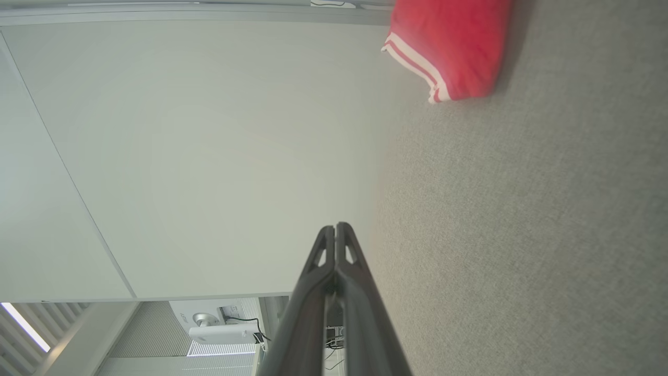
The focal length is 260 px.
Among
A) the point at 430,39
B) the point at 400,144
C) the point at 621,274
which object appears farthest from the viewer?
the point at 400,144

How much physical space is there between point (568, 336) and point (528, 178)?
86mm

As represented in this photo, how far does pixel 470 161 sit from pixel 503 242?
64mm

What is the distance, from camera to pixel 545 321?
5.55 inches

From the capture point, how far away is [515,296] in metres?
0.16

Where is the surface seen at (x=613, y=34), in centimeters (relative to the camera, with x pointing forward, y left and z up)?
(10.4, -12.1, 6.6)

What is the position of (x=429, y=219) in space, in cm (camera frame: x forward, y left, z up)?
(25.9, -9.7, -3.3)

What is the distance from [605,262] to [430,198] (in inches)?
5.88

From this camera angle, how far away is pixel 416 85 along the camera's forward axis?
11.31 inches

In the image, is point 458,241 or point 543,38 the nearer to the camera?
point 543,38

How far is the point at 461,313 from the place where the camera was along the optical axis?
0.696 ft

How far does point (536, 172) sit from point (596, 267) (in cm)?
5.4

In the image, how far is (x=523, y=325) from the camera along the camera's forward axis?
155 millimetres

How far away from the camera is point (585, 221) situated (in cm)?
12.0

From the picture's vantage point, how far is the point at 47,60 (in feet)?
1.72

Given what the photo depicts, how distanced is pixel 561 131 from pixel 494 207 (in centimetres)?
6.2

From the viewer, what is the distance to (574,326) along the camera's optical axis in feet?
0.41

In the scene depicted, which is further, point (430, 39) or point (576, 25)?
point (430, 39)

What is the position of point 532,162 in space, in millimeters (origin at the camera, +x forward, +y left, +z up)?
(146, -115, 14)

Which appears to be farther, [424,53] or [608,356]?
[424,53]

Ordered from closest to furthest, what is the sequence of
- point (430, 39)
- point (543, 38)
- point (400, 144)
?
point (543, 38)
point (430, 39)
point (400, 144)

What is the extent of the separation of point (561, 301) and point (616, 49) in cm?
12.3

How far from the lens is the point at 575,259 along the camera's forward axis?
12.5 cm
